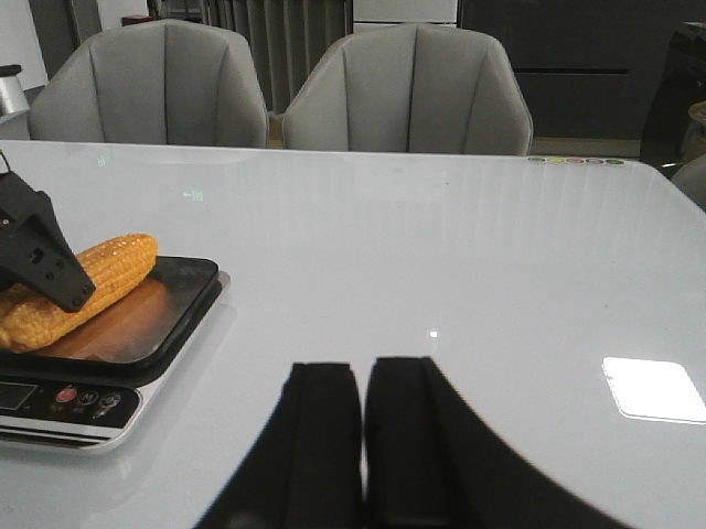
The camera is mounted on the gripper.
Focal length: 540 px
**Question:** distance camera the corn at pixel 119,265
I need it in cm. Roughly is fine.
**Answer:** Approximately 40 centimeters.

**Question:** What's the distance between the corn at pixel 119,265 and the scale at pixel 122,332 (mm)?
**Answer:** Roughly 53 millimeters.

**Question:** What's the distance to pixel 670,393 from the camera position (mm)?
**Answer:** Roughly 371 millimeters.

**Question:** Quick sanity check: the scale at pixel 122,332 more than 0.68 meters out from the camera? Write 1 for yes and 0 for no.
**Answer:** 0

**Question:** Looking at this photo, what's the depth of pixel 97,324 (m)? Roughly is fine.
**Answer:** I'd say 0.38 meters.

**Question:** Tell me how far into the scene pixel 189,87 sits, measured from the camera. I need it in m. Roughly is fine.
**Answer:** The camera is 1.16 meters from pixel 189,87.

